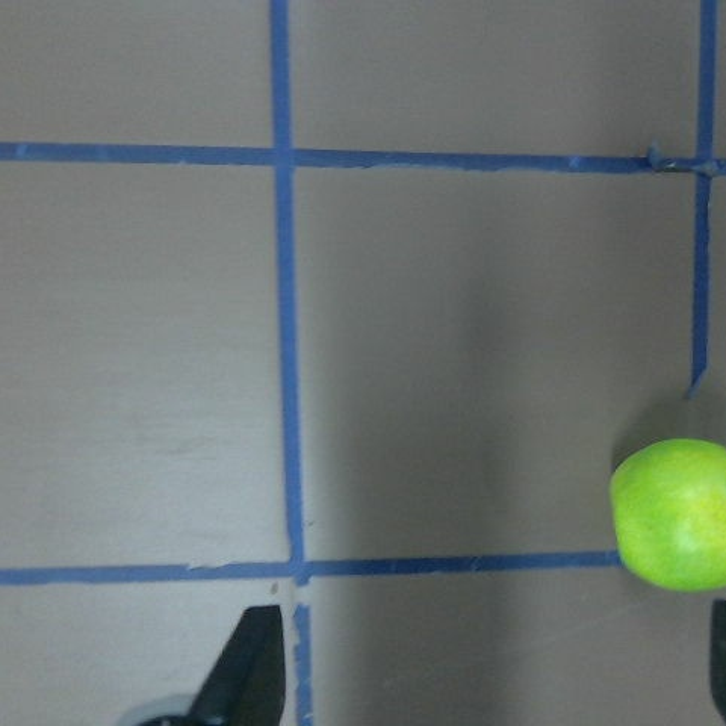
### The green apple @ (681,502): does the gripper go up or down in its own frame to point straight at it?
down

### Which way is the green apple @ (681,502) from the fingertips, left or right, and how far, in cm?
right 11.3

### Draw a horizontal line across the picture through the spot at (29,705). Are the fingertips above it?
yes

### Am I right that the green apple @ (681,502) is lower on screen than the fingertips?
no

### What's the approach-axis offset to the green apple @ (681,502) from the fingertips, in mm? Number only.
204

